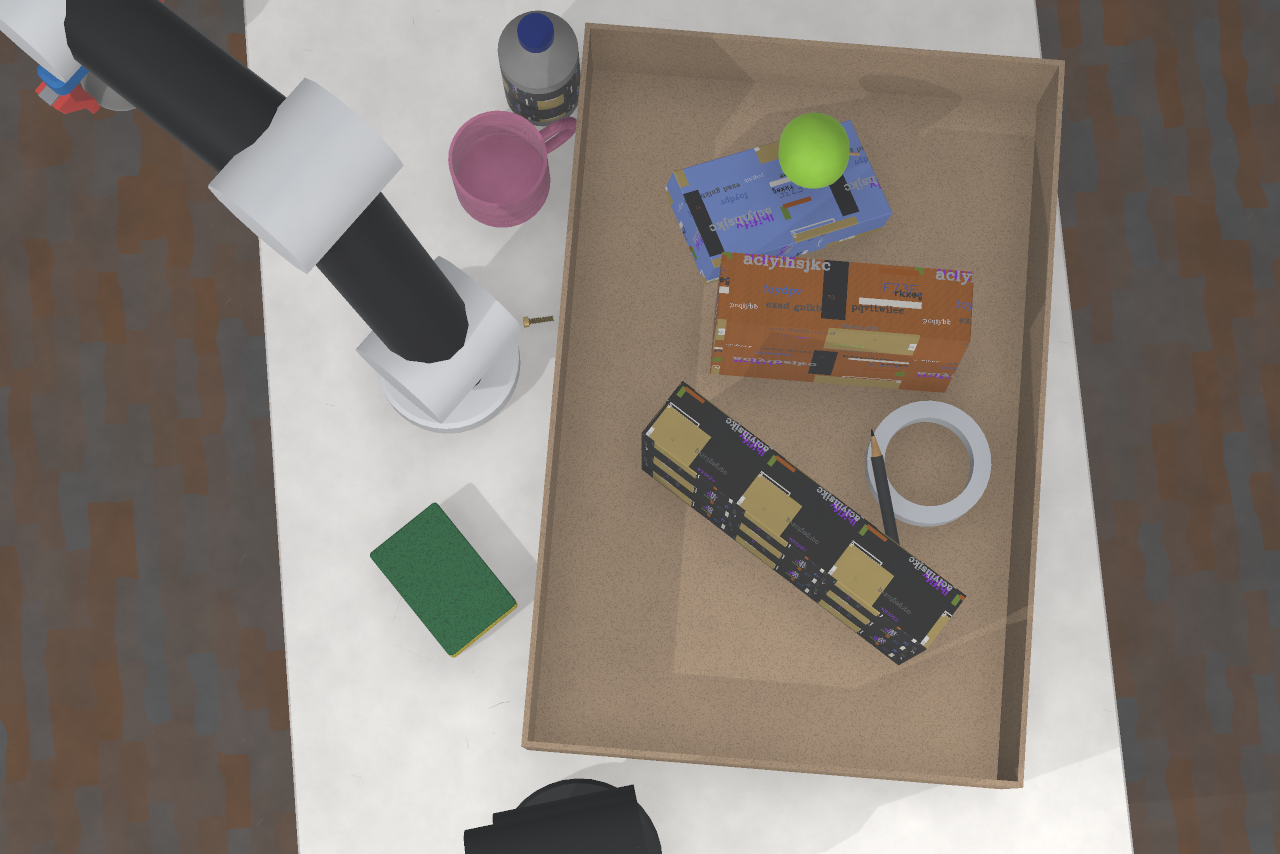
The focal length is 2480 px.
End to end, the sponge @ (x=443, y=580) spans about 0.11 meters.
The z-distance from the camera to the sponge @ (x=443, y=580) is 2.08 meters.
The sponge @ (x=443, y=580) is roughly 0.07 meters across.
